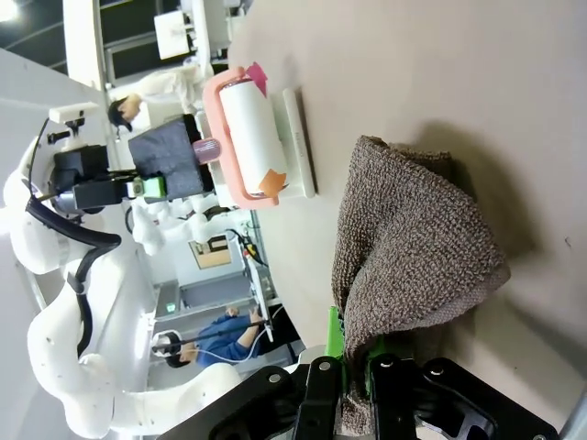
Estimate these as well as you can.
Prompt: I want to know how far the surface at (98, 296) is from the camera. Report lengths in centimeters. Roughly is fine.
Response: 332

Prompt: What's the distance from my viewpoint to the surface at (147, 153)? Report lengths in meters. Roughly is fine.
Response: 0.32

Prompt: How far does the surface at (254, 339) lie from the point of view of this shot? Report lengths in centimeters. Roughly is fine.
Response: 240

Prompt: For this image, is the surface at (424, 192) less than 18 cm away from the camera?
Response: Yes

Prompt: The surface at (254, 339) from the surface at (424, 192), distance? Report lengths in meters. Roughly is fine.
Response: 2.46

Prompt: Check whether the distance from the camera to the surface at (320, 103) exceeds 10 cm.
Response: Yes

